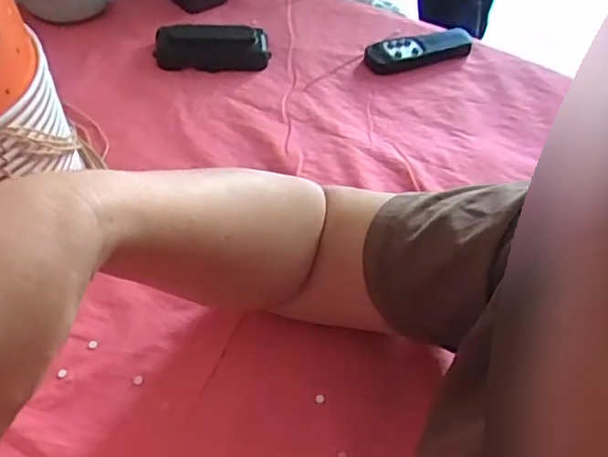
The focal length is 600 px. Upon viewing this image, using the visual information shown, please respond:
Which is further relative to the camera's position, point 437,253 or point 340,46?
point 340,46

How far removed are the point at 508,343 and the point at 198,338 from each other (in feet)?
0.638

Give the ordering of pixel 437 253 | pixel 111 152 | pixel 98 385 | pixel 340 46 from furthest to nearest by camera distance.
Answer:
pixel 340 46
pixel 111 152
pixel 98 385
pixel 437 253

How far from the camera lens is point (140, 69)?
1.887 feet

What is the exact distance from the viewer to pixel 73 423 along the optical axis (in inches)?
13.99

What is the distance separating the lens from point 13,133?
35.6cm

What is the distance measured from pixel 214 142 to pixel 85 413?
0.817 ft

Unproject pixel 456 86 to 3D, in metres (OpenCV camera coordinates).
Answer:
(0.152, -0.142, 0.601)

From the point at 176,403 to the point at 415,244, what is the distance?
0.570 feet

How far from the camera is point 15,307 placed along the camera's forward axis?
0.629 feet

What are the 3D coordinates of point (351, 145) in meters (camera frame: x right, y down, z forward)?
(0.041, -0.072, 0.522)

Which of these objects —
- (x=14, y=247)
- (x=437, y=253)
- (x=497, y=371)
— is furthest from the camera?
(x=437, y=253)

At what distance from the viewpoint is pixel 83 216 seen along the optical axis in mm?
216

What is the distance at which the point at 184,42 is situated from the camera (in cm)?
56.9

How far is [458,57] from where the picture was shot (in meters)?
0.634

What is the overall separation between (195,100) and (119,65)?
0.287 feet

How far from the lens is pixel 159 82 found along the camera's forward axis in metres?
0.566

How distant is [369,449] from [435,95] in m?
0.360

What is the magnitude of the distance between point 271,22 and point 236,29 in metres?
0.070

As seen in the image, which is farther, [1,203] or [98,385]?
[98,385]

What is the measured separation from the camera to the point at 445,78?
609mm

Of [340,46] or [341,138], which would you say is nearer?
[341,138]

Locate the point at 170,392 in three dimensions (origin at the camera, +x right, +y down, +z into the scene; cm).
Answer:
(-8.2, 10.1, 37.0)
